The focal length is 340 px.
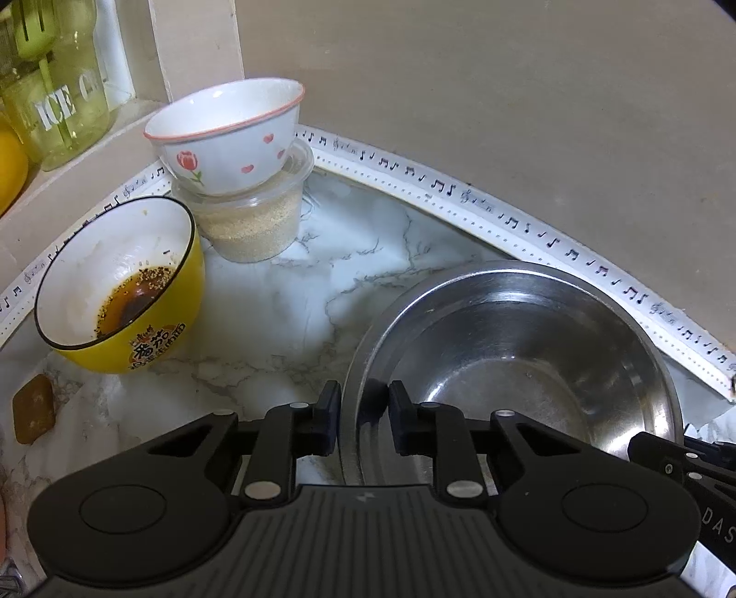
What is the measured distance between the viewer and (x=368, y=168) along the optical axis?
0.792ft

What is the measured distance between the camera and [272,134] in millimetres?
178

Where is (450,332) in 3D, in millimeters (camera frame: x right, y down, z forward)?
(45, 14, 178)

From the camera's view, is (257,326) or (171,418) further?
(257,326)

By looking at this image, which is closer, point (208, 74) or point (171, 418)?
point (171, 418)

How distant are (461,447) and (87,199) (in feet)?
0.95

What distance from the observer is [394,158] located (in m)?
0.23

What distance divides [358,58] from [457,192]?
113 millimetres

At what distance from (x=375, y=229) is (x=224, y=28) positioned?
224mm

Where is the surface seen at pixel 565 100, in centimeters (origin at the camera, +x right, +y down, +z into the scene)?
(10.2, -10.4, 12.9)

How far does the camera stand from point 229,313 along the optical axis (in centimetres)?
23.4

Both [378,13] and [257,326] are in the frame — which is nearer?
[378,13]

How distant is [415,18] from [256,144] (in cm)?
11.9

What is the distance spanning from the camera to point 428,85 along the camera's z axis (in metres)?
0.17

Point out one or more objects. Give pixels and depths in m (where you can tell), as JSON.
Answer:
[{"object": "marble counter", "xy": [285, 295], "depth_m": 0.244}, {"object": "music-note trim strip", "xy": [506, 221], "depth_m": 0.204}, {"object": "clear plastic tub", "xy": [253, 221]}, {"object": "white tulip bowl", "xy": [230, 138], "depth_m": 0.163}]

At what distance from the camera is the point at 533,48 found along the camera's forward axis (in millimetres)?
119

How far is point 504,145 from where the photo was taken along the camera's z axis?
171mm

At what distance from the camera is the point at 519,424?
8.5 cm
